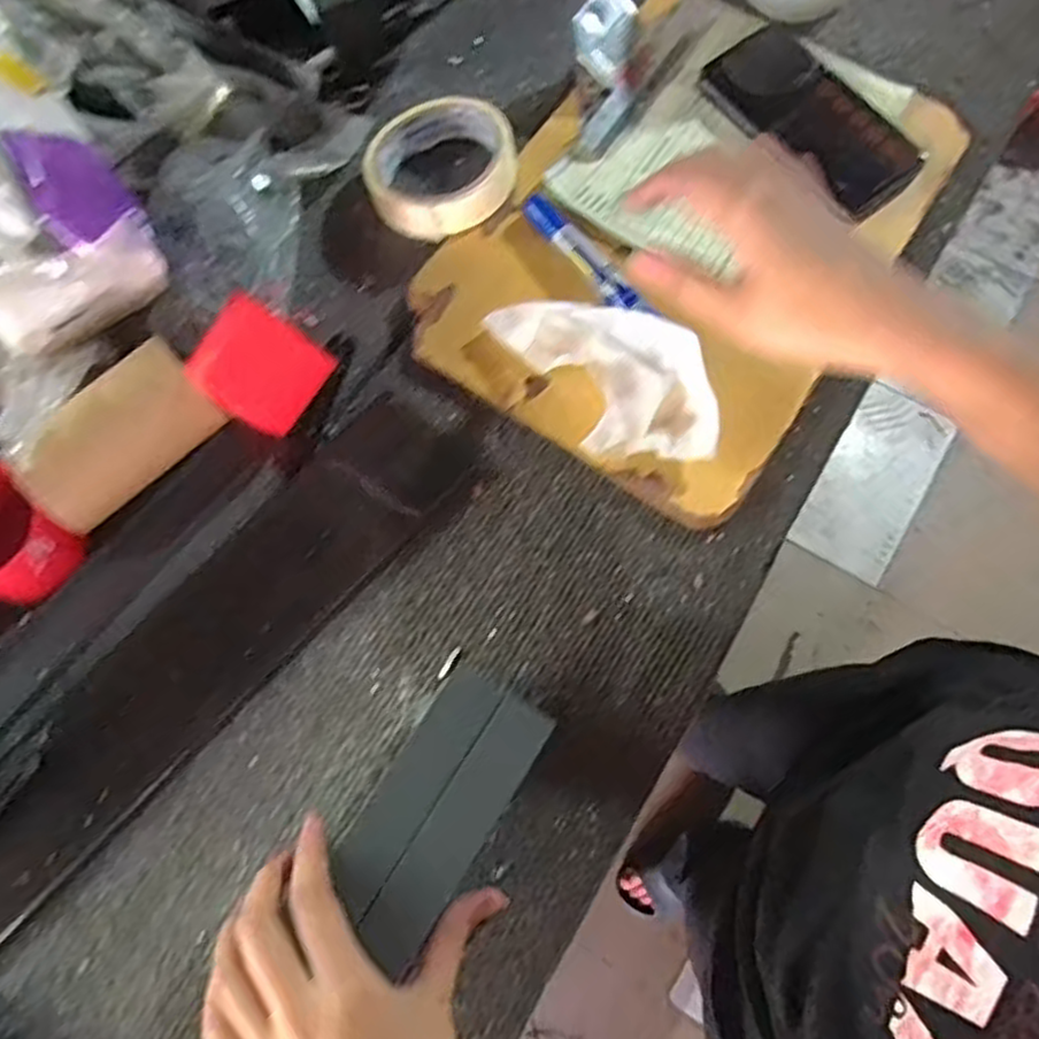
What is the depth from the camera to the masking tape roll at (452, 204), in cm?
48.7
